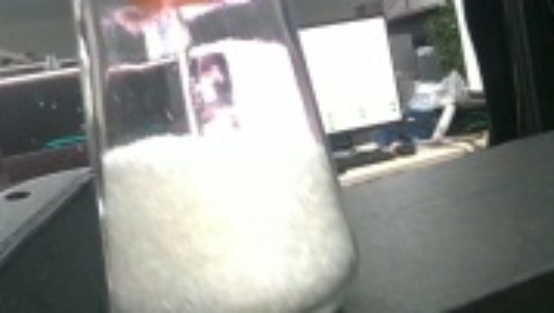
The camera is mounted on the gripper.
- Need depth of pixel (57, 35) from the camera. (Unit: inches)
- 216.9 in
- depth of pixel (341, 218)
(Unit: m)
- 0.156 m
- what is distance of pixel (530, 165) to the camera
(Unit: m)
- 0.289 m
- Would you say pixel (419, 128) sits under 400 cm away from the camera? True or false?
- true
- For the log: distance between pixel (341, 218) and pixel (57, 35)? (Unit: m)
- 5.709 m
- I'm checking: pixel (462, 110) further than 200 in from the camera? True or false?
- false
